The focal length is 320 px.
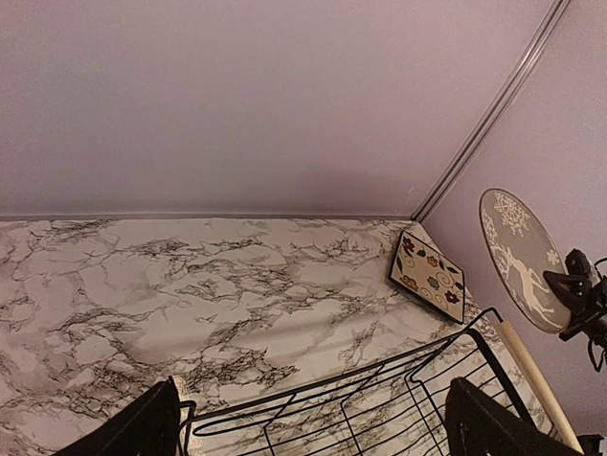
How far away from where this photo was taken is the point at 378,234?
793 millimetres

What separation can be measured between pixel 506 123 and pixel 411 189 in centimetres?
32.9

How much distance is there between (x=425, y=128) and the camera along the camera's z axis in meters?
0.697

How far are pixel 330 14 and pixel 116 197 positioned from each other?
470 mm

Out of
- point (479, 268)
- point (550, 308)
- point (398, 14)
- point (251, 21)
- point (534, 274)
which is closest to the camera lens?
point (550, 308)

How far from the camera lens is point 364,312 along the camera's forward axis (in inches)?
22.87

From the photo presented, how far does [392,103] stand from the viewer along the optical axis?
1.991 ft

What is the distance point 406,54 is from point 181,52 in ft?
1.303

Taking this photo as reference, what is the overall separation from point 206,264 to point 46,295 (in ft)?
0.878

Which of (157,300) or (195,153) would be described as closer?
(157,300)

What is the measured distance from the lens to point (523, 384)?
1.935 feet

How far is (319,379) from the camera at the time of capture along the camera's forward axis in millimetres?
445

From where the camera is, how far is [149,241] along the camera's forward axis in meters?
0.507

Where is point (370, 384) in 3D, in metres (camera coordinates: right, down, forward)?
(0.106, 0.249, 0.467)

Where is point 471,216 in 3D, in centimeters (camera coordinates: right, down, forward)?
(46.7, -3.2, 81.7)

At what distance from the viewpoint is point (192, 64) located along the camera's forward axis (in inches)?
16.08

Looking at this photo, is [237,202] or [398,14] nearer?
[398,14]

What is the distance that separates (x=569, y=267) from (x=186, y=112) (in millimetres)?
665

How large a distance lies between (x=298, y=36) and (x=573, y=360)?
0.893 m

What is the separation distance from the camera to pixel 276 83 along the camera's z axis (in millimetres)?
486

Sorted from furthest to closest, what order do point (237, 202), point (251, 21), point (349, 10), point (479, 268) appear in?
point (479, 268), point (237, 202), point (349, 10), point (251, 21)

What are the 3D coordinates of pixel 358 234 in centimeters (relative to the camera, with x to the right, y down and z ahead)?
(13.0, 1.5, 75.9)
